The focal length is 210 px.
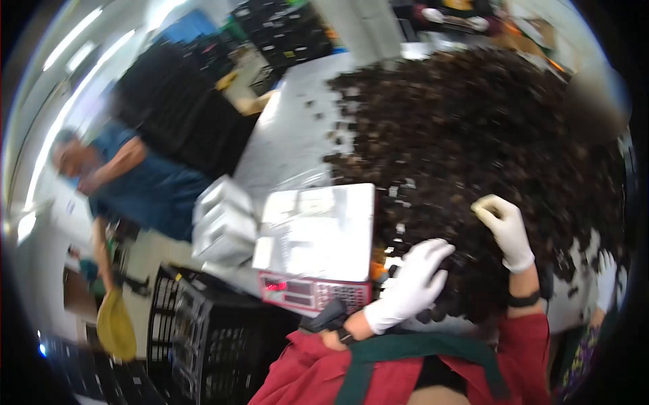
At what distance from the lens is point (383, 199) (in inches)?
21.44

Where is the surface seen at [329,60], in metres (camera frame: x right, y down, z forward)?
(0.049, -0.787, 0.995)

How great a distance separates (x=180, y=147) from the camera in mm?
875

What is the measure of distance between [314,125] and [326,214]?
1.545 ft

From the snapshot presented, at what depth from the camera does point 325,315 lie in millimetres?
311

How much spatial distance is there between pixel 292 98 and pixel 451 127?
2.648ft

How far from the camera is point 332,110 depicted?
0.802 m

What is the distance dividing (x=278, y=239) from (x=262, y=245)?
0.053 metres

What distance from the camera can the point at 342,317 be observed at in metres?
0.318

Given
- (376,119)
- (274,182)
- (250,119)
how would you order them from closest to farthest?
1. (376,119)
2. (274,182)
3. (250,119)

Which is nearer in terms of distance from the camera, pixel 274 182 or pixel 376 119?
pixel 376 119

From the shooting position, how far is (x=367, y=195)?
1.483ft

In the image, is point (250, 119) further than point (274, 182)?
Yes

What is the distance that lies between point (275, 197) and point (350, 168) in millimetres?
245

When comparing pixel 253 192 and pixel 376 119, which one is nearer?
pixel 376 119

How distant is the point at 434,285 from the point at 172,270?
0.751 metres

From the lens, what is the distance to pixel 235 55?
4602 millimetres

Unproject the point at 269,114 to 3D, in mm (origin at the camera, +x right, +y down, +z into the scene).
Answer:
(-280, -454, 1031)

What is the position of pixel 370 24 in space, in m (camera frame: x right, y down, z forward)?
(0.231, -0.810, 0.695)

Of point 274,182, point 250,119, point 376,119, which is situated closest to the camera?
point 376,119

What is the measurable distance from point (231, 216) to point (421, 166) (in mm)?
572

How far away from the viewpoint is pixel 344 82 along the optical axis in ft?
2.812

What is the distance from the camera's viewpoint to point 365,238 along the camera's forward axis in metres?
0.420
